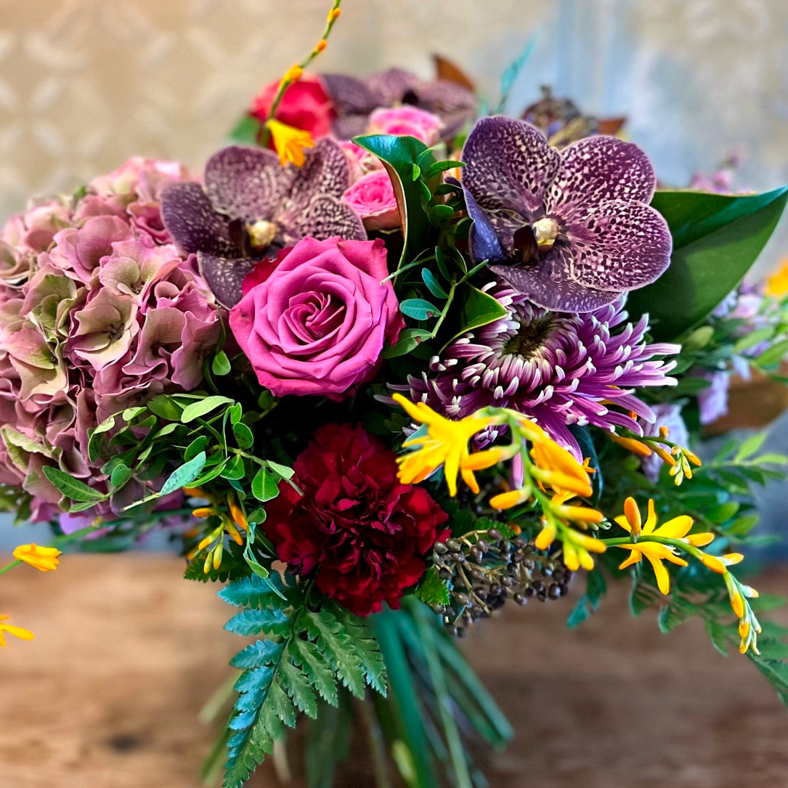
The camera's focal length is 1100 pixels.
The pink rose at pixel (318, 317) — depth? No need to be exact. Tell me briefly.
Maybe 0.39 m.
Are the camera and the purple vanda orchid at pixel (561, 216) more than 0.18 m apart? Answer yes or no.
yes
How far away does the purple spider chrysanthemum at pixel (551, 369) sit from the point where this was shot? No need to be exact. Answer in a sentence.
I'd estimate 0.39 m.
